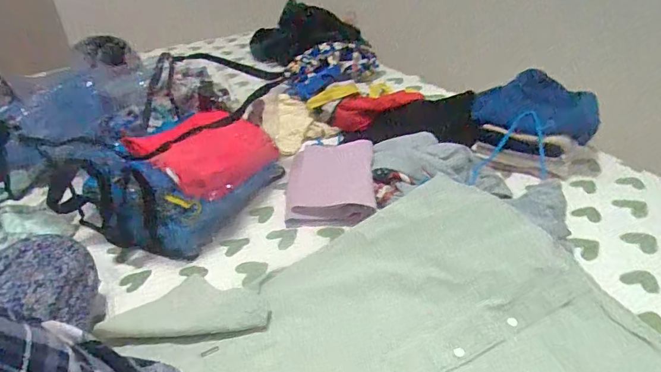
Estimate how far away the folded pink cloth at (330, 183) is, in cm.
79.9
